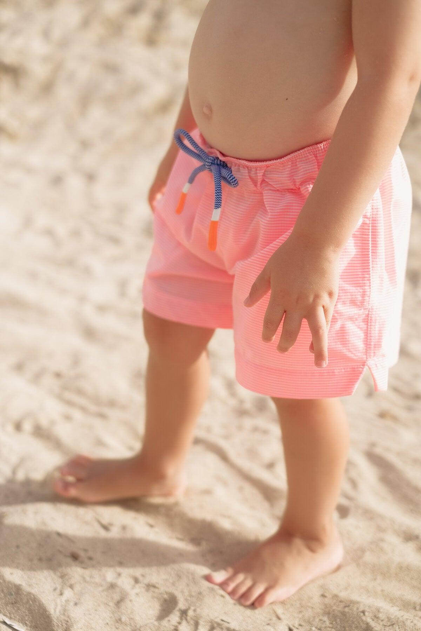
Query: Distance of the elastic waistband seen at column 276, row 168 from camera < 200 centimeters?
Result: yes
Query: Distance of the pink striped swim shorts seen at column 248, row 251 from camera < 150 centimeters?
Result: yes
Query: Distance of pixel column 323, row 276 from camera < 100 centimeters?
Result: yes
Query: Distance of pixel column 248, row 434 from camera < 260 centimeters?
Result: yes
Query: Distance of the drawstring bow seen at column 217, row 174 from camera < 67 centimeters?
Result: no
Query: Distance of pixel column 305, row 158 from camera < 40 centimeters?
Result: no
